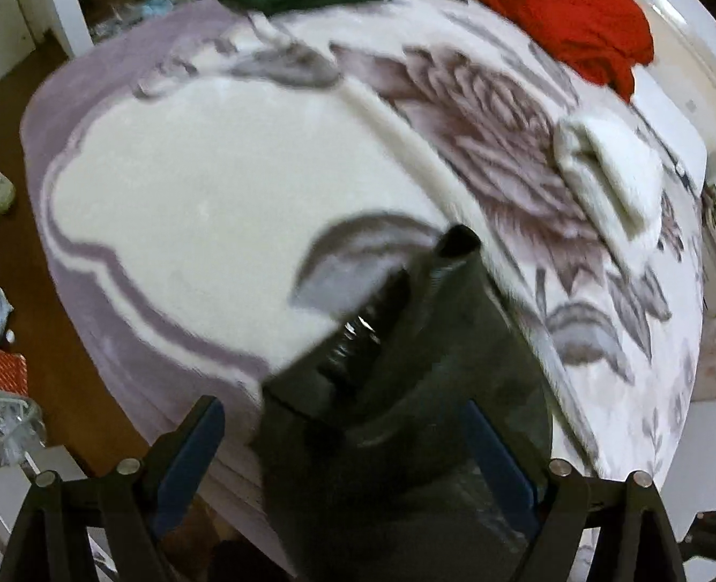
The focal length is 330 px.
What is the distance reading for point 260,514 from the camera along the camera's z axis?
21.9 centimetres

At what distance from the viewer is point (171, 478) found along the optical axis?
6.5 cm

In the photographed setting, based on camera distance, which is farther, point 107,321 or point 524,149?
point 524,149

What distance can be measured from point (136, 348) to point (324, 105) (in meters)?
0.327

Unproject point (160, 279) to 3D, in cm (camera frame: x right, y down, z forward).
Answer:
(-17.1, -1.2, 24.9)

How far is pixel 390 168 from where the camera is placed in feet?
1.094

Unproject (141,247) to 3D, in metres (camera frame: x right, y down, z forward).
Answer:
(-0.197, -0.042, 0.252)

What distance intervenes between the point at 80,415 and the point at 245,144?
0.732 metres

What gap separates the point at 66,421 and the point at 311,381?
755 mm

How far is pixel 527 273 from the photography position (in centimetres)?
33.1

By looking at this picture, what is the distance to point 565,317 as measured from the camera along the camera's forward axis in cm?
32.7

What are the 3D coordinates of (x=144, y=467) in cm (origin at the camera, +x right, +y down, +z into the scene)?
(-5.7, 4.7, 6.5)

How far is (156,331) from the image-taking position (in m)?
0.237

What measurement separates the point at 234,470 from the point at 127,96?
1.538ft

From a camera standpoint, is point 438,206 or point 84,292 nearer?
point 84,292

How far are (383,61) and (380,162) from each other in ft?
0.697

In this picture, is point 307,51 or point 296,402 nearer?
point 296,402

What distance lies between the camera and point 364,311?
0.915 ft

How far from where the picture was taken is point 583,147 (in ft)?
1.211

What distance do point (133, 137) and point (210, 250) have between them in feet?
0.632

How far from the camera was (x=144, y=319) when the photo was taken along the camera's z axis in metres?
0.237
